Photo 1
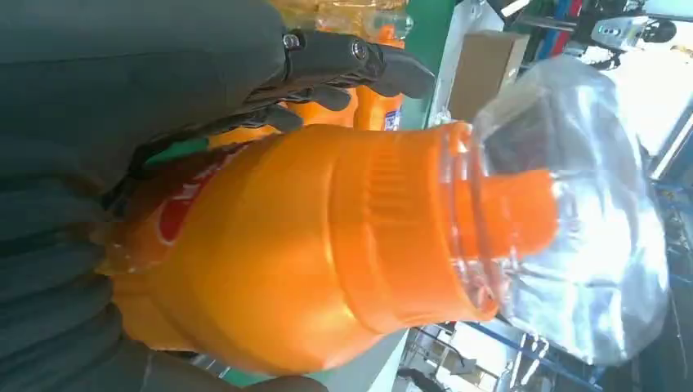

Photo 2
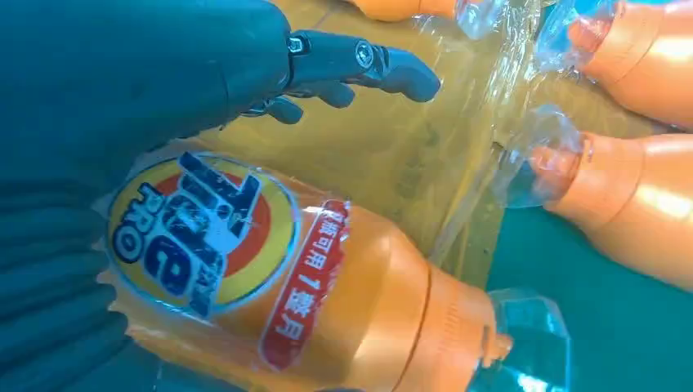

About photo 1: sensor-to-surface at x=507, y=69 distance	0.832 meters
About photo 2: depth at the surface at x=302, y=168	0.202 meters
